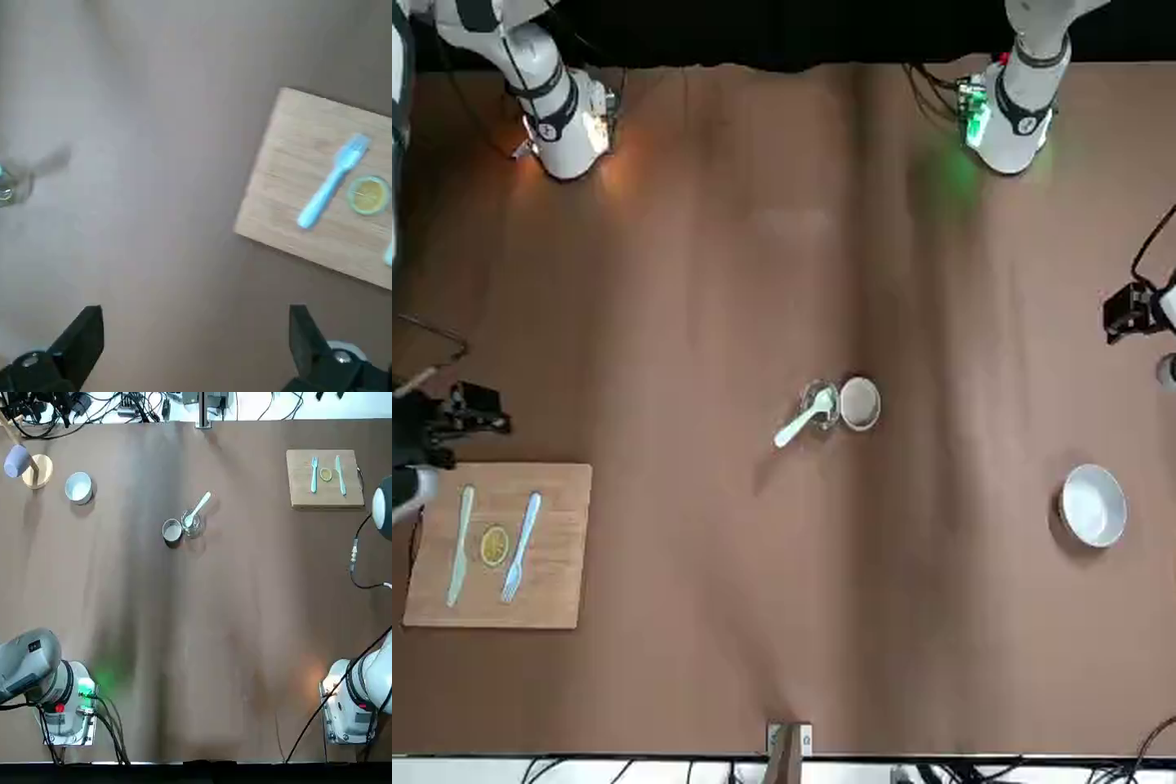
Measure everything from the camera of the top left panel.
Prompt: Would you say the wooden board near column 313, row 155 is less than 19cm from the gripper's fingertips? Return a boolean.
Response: False

